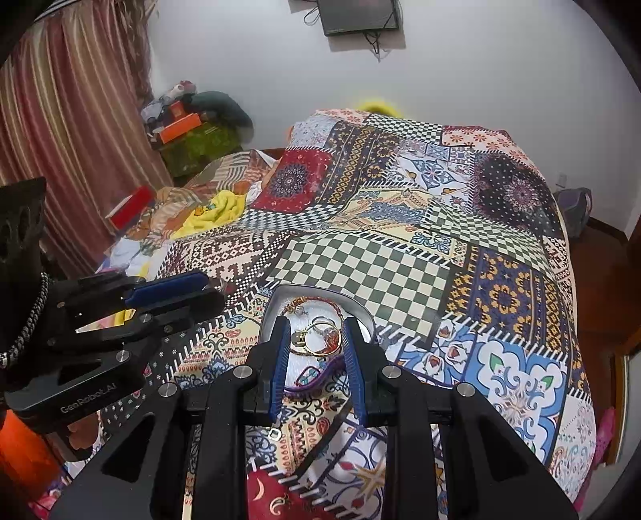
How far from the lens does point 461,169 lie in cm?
51.8

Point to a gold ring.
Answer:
(315, 340)

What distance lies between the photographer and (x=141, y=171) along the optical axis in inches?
56.62

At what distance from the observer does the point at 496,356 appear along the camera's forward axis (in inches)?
6.97

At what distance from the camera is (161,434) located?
0.150ft

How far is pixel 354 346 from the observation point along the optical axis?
97 mm

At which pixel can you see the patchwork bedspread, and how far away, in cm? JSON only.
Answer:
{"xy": [400, 239], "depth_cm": 29.3}

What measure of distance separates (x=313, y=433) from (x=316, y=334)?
0.087 m

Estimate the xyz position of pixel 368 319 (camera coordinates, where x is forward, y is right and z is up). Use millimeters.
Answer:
(204, 48, -47)

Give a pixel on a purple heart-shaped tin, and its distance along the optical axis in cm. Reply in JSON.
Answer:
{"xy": [320, 312], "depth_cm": 21.8}

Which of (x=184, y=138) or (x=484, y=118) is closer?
(x=484, y=118)

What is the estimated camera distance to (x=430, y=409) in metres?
0.061

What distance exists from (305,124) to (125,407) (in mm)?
759

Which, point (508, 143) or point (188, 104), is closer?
point (508, 143)

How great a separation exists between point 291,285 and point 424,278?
14.6 cm

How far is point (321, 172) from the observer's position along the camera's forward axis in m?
0.581

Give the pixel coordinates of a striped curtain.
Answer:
(67, 140)

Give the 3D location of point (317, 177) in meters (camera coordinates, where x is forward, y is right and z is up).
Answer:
(0.578, 0.012, 0.212)

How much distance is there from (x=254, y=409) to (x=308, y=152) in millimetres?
638

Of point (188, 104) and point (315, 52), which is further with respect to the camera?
point (188, 104)

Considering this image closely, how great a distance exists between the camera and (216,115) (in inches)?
53.46
